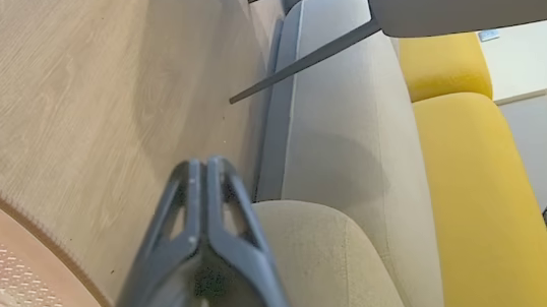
[INFO] true distance point (235, 9) to point (169, 13): 0.41m.
[INFO] true distance point (6, 64) to point (301, 50): 1.06m.
[INFO] true distance point (226, 130) to point (99, 265): 0.56m.
[INFO] depth to point (169, 13): 1.06m.
[INFO] depth at point (235, 9): 1.44m.
